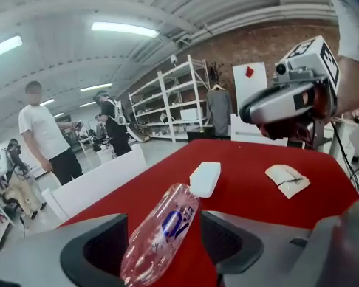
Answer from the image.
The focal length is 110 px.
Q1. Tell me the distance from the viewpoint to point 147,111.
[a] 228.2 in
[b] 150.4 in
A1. [b]

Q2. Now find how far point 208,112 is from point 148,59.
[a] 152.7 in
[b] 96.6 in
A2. [b]

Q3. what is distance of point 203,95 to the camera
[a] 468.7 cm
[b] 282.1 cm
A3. [b]

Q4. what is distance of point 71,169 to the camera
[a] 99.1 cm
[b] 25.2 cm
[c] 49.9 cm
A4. [a]

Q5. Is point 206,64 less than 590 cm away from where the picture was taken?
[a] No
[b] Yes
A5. [b]

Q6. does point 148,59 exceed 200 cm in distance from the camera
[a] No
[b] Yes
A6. [b]

